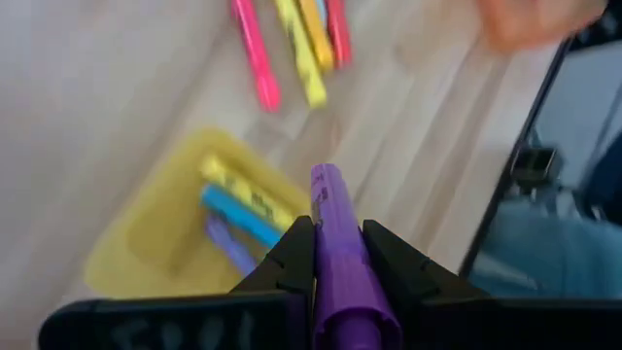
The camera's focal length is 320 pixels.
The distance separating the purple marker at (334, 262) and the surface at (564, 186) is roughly 191.2 cm.
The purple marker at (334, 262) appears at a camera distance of 7.8 cm.
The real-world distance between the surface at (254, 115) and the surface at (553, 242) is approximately 71.2 cm.
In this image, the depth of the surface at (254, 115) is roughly 28.4 cm.
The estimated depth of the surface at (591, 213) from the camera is 114.2 cm.
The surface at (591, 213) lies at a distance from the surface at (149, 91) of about 146.8 cm.
